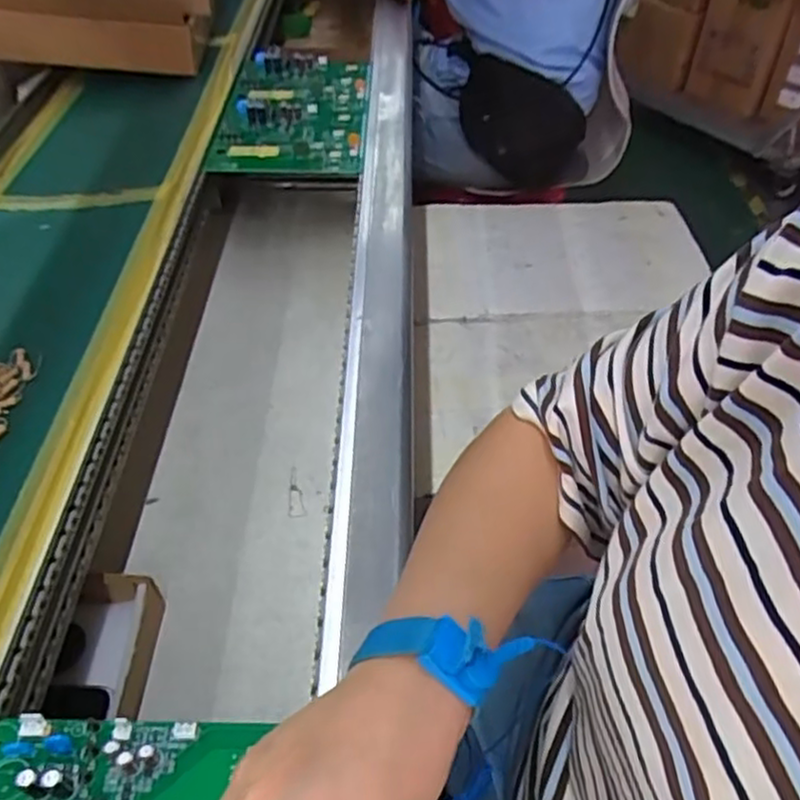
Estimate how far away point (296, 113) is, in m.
0.791
